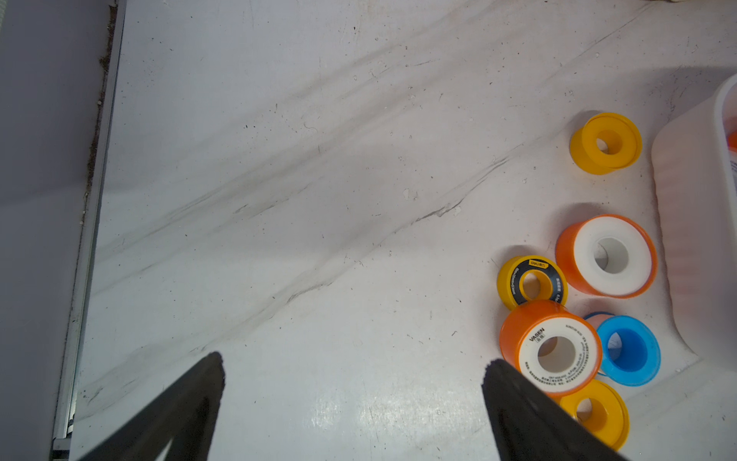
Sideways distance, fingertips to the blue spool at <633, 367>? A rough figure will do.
0.24m right
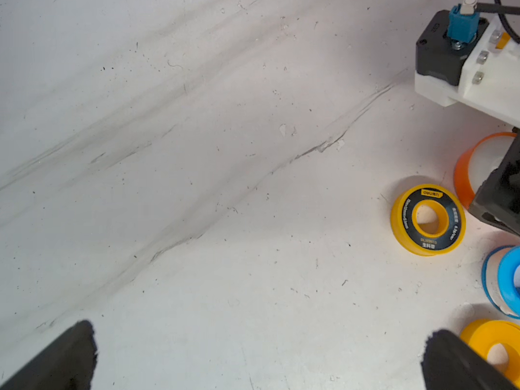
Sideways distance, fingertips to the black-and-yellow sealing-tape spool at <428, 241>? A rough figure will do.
0.13m right
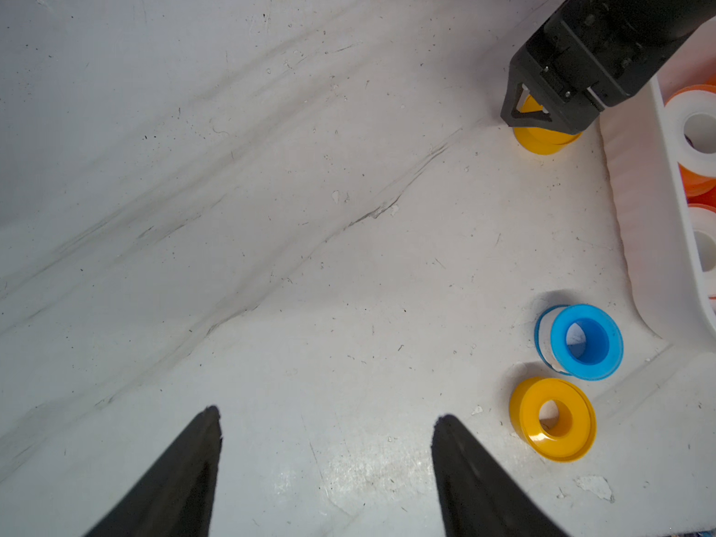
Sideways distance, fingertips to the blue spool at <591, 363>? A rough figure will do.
0.20m right
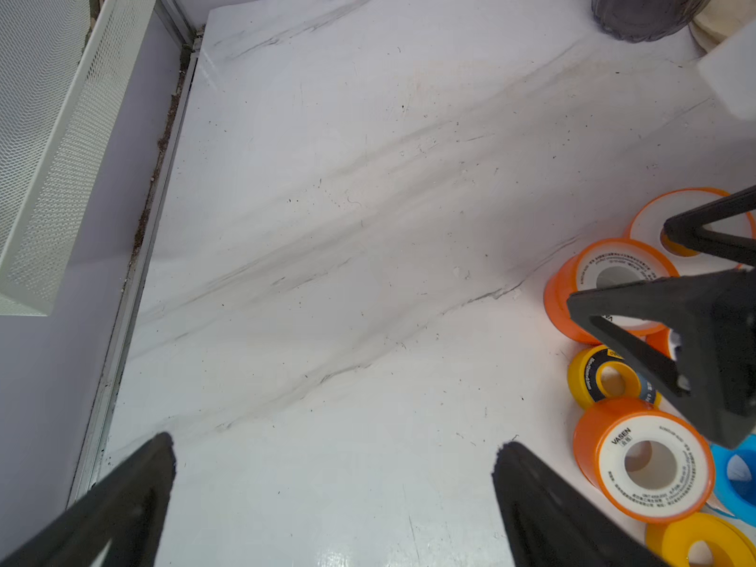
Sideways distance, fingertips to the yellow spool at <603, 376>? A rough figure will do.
0.20m right
